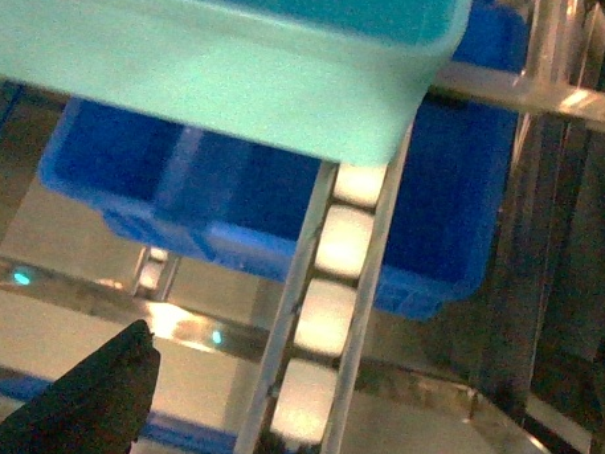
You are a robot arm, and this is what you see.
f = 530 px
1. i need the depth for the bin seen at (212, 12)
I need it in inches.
about 5.5 in
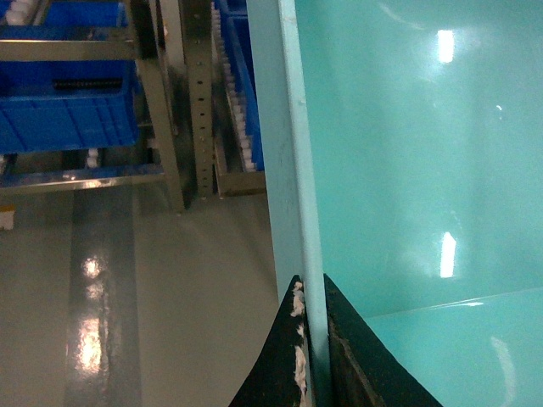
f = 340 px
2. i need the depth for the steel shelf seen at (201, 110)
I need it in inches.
about 31.4 in
